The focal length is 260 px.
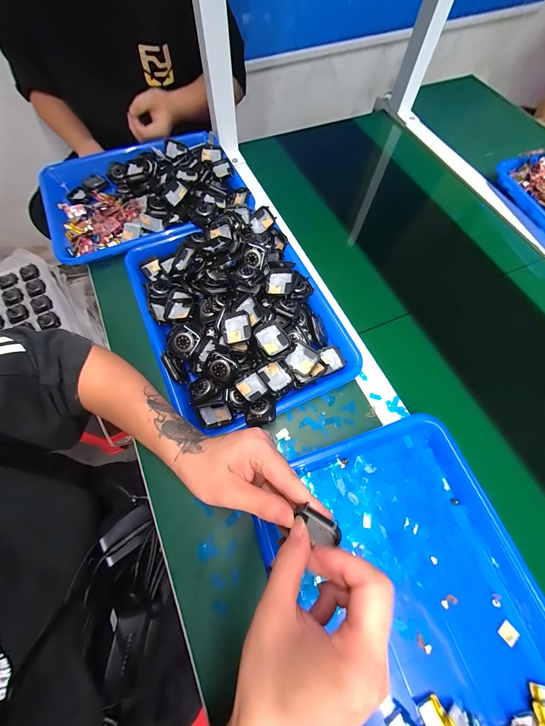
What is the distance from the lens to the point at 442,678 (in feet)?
0.825

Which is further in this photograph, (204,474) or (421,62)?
(421,62)

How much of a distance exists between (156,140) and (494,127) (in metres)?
0.802

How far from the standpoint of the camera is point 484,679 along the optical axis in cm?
25.2

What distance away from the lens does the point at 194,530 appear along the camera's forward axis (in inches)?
11.92

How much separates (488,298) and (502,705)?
0.970 metres

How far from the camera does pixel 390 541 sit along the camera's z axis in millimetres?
291

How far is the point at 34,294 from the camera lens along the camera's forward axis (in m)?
0.585

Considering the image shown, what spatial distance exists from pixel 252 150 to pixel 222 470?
668 mm

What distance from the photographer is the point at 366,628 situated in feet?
0.454

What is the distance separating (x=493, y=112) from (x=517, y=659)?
3.334ft

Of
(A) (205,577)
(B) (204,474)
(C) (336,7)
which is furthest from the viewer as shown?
(C) (336,7)

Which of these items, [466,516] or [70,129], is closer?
[466,516]

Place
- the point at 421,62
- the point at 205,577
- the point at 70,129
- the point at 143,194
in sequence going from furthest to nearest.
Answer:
the point at 70,129, the point at 421,62, the point at 143,194, the point at 205,577

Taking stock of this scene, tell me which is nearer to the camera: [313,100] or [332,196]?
[332,196]

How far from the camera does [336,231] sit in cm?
89.7

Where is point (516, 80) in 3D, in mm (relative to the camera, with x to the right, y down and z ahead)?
(1208, -1402, 1292)

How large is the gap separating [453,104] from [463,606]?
956mm

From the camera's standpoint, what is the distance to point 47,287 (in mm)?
585

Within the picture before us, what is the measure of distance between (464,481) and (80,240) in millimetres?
634

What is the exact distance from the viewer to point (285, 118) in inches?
45.44

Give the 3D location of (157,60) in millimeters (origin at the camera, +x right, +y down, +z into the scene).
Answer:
(-264, -694, 598)

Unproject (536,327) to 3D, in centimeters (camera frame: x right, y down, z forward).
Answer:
(82.1, -11.0, 81.1)
